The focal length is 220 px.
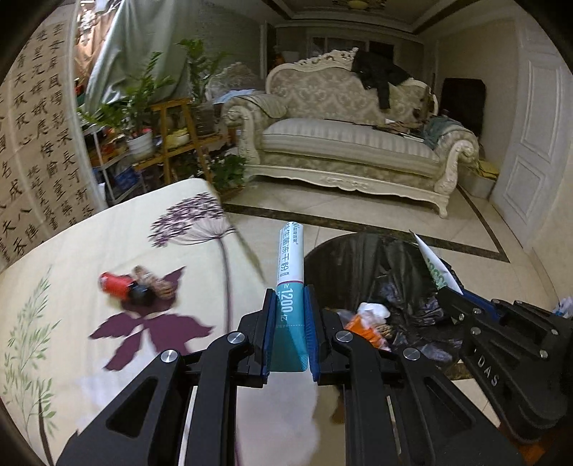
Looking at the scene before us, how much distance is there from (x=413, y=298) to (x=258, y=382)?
1.178 feet

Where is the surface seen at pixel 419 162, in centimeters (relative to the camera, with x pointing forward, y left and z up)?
(119.9, -86.4, 52.0)

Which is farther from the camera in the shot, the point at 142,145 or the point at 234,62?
the point at 234,62

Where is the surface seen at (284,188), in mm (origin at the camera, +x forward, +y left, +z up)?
(1637, 37, 402)

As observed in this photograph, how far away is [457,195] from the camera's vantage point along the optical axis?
1744 mm

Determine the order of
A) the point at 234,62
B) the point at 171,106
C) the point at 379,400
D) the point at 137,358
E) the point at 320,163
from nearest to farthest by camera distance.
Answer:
the point at 379,400 < the point at 137,358 < the point at 171,106 < the point at 320,163 < the point at 234,62

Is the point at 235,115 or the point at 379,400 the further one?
the point at 235,115

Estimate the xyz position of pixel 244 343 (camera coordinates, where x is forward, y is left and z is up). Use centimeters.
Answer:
(7.2, 1.6, -3.7)

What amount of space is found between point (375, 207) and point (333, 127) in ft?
2.09

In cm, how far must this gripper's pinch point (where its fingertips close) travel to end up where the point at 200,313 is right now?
9.0

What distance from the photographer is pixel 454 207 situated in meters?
1.55

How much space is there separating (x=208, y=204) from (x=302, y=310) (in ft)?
0.80

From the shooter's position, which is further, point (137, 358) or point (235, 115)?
point (235, 115)

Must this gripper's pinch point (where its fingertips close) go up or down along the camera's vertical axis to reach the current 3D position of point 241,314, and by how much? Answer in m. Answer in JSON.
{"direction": "down", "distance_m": 0.026}

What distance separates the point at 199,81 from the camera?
92.2cm

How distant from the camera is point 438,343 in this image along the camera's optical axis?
0.23 meters

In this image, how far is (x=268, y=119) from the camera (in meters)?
1.42

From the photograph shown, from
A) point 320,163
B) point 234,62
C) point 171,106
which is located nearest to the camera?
point 171,106

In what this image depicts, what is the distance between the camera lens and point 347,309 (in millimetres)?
349

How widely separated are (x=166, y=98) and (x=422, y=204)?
2.08m

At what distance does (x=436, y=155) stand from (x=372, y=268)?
1342 millimetres

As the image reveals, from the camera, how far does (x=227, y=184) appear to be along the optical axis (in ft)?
4.42

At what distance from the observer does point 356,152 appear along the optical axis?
128.9cm

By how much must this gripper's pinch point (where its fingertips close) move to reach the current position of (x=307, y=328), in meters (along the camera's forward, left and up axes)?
(-0.034, -0.009, -0.006)

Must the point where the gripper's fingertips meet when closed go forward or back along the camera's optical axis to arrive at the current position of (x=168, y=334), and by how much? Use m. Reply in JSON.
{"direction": "forward", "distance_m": 0.021}

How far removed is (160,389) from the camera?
45 millimetres

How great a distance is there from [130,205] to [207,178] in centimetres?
104.2
